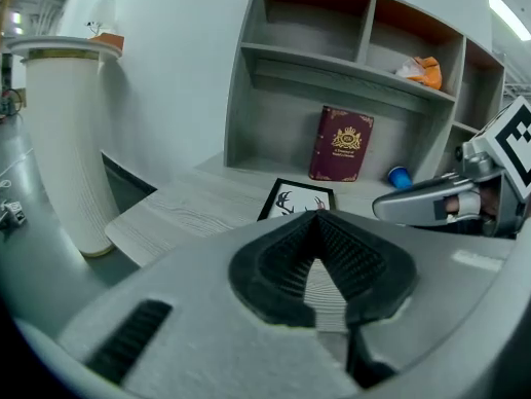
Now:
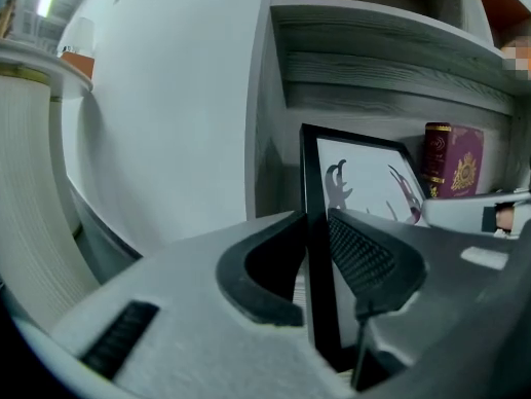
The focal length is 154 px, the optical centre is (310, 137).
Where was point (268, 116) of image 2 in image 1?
[239, 94]
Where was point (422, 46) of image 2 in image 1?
[320, 64]
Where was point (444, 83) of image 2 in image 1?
[349, 83]
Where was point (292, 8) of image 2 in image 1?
[250, 48]
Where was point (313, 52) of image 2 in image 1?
[270, 60]
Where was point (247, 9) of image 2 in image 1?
[238, 24]
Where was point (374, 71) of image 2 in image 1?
[302, 73]
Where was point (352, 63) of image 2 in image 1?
[290, 68]
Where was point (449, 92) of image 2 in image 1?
[353, 89]
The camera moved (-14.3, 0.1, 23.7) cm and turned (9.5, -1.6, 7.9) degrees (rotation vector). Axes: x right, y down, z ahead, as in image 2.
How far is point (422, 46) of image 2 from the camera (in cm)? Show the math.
Match in image 1: (320, 64)
Lens distortion: too large to triangulate
Estimated depth ≈ 17.3 cm
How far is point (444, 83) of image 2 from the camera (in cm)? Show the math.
Match in image 1: (349, 83)
Lens distortion: too large to triangulate
Estimated depth ≈ 23.7 cm
